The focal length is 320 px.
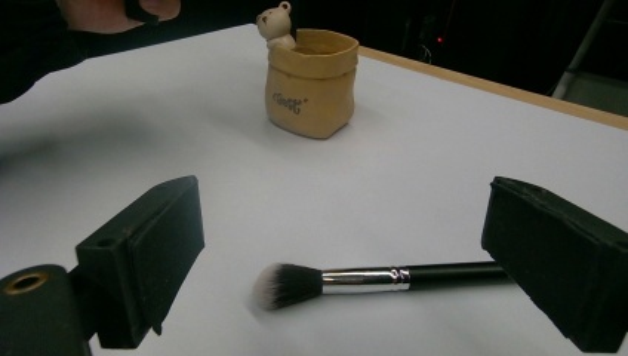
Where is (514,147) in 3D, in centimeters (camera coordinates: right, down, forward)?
(18.2, -2.7, 28.9)

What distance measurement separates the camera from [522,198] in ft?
0.26

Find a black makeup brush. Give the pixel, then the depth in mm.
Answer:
(371,281), 164 mm

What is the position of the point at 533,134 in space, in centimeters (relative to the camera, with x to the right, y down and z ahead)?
(21.1, -4.2, 30.6)

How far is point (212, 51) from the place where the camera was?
48.9 cm

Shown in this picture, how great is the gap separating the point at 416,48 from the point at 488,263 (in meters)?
1.90

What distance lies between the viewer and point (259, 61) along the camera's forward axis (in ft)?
1.50

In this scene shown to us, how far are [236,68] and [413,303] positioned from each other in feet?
1.23

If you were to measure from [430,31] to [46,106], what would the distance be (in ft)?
6.26

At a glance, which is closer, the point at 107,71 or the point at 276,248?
the point at 276,248

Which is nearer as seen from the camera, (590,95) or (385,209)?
(385,209)

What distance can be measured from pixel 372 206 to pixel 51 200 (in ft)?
0.75

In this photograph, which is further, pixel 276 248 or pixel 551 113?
pixel 551 113

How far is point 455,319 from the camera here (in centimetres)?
16.1

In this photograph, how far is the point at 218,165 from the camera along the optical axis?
26.4 centimetres

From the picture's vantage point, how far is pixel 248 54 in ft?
1.57

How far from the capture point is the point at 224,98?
36.3 centimetres

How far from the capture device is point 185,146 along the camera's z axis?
0.938 feet
